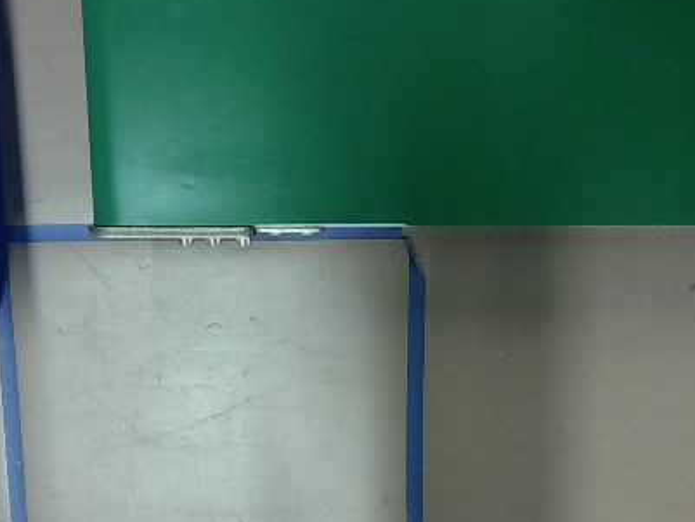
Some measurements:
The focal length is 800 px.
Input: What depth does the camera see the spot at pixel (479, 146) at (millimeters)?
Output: Approx. 387 mm
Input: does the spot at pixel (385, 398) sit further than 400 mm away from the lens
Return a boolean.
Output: True
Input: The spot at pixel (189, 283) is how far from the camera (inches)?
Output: Approx. 18.4 in
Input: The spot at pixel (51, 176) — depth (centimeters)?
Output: Approx. 45.8 cm
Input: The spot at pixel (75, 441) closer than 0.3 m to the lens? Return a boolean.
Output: False
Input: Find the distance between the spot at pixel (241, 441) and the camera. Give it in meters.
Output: Approx. 0.480 m
